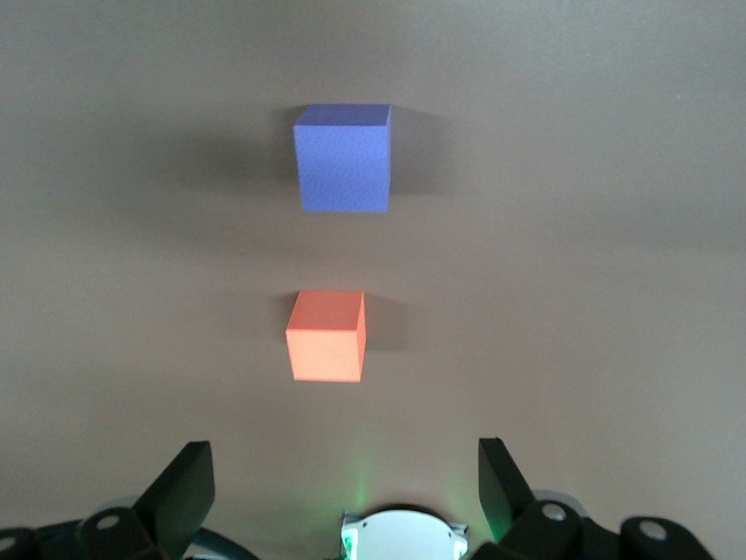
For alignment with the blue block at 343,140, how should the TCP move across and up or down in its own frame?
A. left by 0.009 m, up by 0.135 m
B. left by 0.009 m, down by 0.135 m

A

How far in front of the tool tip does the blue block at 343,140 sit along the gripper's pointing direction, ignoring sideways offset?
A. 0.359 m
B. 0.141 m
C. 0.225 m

B

